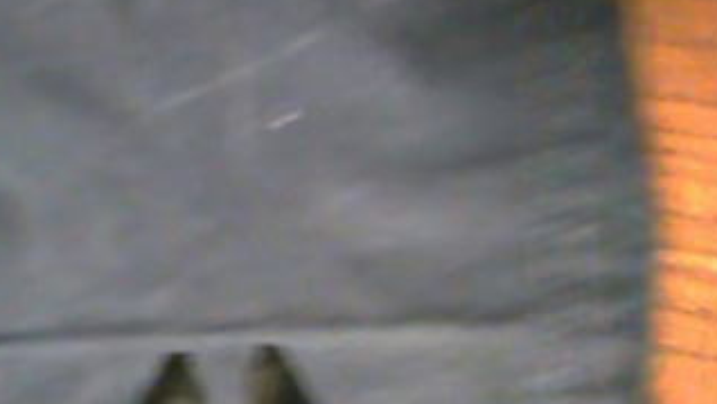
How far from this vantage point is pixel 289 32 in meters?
0.17

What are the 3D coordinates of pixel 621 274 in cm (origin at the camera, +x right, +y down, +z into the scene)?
(5.7, 1.5, 17.8)

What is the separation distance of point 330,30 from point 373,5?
0.01 metres

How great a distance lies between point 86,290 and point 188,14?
7.6 centimetres

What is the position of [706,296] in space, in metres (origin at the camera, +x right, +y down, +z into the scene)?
(0.074, 0.020, 0.179)

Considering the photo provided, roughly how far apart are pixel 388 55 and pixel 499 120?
0.092 feet

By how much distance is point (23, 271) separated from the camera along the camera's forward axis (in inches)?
7.16

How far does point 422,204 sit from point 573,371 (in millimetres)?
52

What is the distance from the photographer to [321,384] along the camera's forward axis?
0.19m

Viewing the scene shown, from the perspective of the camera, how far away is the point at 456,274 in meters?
0.18

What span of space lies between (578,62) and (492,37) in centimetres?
1.9

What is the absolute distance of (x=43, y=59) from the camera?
167 millimetres

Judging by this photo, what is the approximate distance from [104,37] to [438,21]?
7.7 cm

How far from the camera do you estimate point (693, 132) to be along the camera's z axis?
0.17 m

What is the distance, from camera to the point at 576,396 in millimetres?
186

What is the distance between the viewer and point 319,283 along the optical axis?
18.0 cm

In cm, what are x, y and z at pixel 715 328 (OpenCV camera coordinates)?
(7.7, 2.7, 18.1)

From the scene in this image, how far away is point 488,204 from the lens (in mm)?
174
